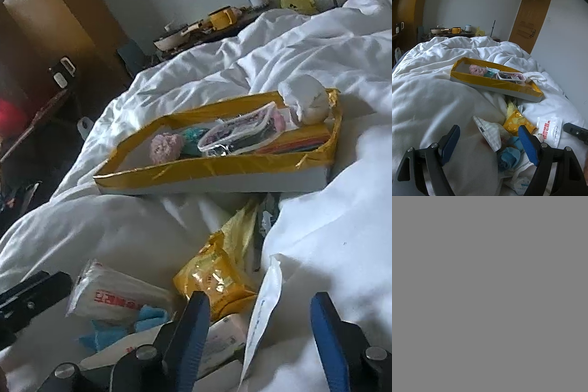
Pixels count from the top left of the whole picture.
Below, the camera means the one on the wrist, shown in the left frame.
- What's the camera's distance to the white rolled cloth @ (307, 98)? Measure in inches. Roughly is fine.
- roughly 10 inches
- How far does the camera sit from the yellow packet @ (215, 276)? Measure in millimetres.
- roughly 219 millimetres
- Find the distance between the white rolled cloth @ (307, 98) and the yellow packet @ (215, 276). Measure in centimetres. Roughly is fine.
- roughly 19 centimetres
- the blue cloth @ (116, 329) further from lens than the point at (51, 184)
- no
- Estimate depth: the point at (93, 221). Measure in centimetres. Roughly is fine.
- roughly 31 centimetres
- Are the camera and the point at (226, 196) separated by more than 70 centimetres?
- no
